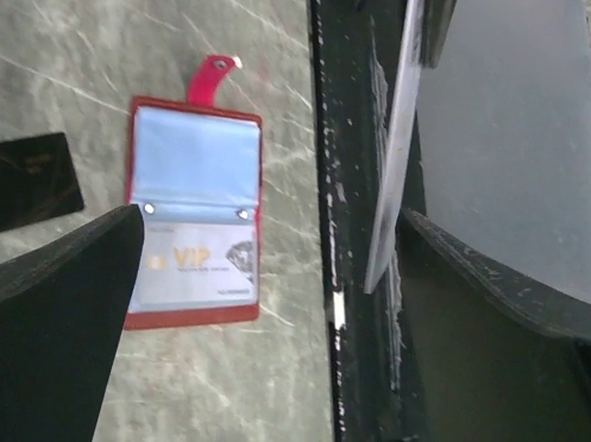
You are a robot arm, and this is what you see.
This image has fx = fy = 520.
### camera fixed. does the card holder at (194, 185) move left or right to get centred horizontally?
right

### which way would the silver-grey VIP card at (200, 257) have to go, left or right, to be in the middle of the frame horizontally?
right

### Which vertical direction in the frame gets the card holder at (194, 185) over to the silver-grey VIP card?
down

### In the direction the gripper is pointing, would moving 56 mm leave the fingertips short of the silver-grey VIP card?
Yes

